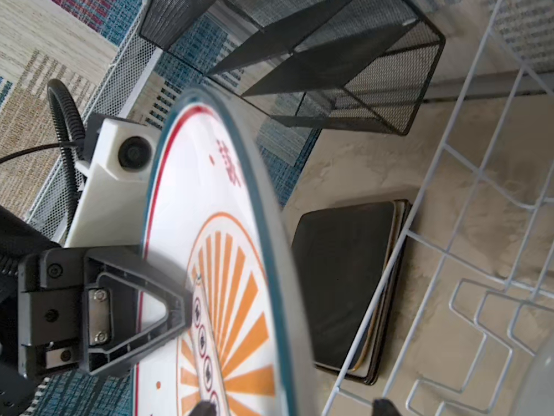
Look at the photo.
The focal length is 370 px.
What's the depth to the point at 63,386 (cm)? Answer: 74
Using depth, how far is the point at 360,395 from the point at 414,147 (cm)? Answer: 32
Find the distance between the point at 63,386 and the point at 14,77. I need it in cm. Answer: 53
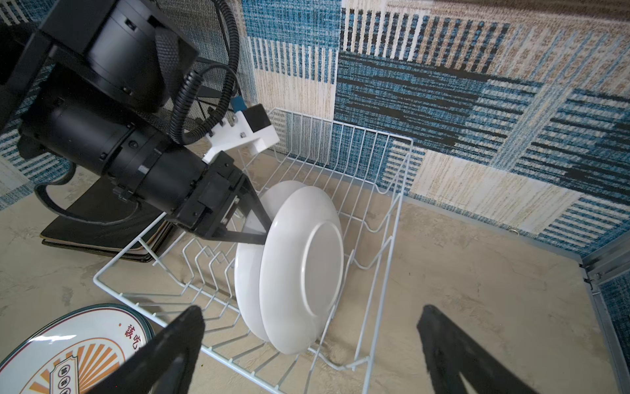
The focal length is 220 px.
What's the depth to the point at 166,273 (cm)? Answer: 39
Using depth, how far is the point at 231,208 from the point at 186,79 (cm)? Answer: 10
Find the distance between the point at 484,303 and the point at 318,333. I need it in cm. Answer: 28
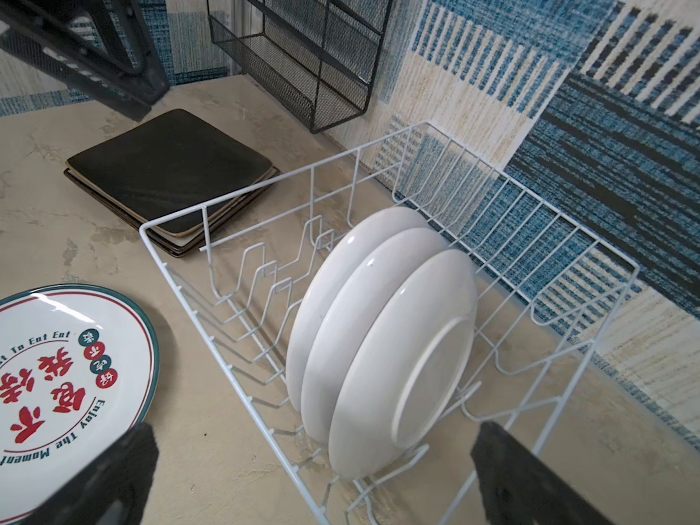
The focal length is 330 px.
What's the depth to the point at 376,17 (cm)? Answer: 52
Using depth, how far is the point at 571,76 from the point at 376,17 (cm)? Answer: 29
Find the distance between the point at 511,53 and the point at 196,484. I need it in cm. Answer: 56
